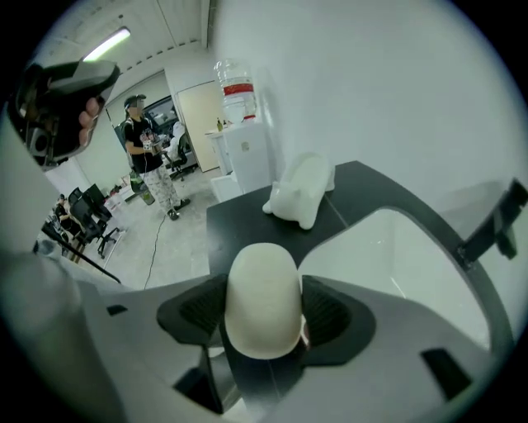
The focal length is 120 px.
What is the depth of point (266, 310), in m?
0.069
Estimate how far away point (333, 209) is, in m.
0.212
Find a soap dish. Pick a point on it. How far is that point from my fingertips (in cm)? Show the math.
Where the fingertips would meet: pixel (257, 271), depth: about 10.7 cm
Soap dish: pixel (301, 196), depth: about 17.2 cm
Ahead = object depth - fingertip depth = 17.2 - 10.7 = 6.5 cm
Right of the fingertips: about 5.9 cm
Down from the fingertips: about -7.6 cm
Straight-line distance = sqrt(ahead^2 + right^2 + down^2) = sqrt(6.5^2 + 5.9^2 + (-7.6)^2) = 11.6 cm
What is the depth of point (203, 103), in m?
1.855
